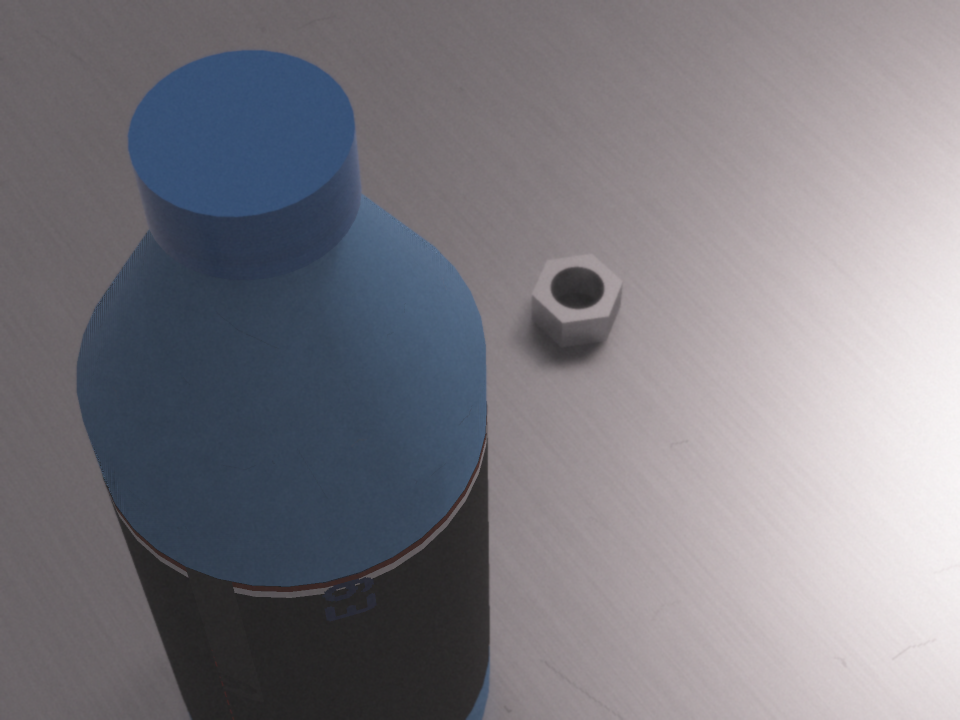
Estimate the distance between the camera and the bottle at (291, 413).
By my estimate, the bottle at (291, 413) is 24.0 cm from the camera.

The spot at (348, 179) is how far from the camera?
In this image, the depth of the spot at (348, 179) is roughly 22.5 cm.

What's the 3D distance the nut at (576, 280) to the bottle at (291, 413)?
The real-world distance between the nut at (576, 280) and the bottle at (291, 413) is approximately 18.4 cm.

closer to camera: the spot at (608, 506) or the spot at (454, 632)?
The spot at (608, 506) and the spot at (454, 632) differ in depth, and the closer of them is the spot at (454, 632).

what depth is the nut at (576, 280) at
The distance between the camera and the nut at (576, 280) comes out to 41.5 cm.

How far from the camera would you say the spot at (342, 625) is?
Along the camera's viewing axis, the spot at (342, 625) is 27.4 cm out.

